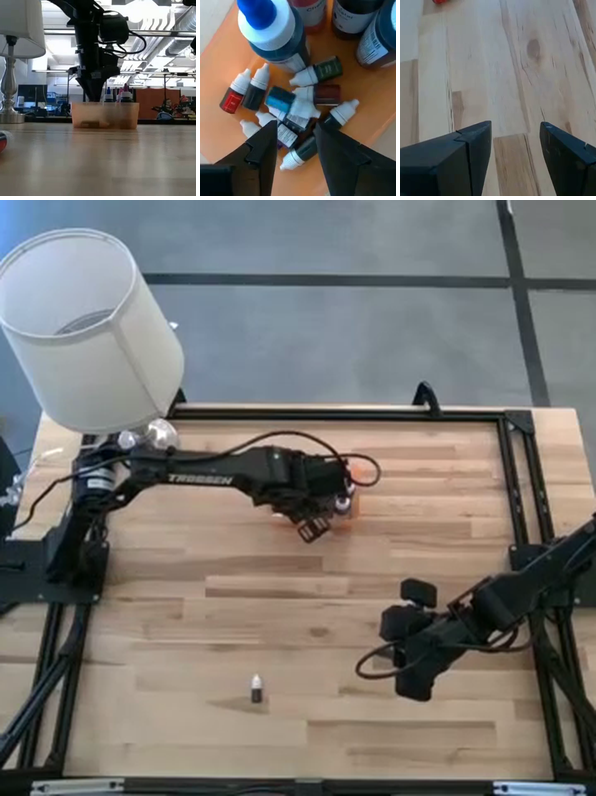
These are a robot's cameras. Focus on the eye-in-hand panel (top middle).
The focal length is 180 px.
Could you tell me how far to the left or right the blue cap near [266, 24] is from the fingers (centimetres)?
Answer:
Left 1.8 centimetres.
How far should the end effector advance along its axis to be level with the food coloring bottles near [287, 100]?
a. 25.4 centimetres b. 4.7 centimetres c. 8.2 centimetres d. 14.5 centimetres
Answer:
b
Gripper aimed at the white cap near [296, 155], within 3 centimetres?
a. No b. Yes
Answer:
a
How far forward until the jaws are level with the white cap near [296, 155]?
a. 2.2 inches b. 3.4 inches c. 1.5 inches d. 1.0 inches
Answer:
c
